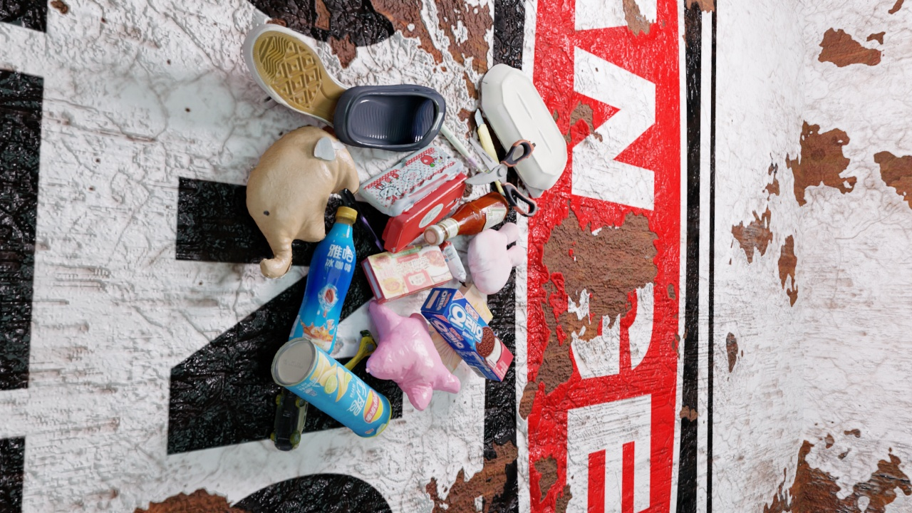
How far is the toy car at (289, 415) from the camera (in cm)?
92.3
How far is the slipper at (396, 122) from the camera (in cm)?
101.5
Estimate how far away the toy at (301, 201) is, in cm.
90.6
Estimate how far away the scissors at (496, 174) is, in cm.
118.7
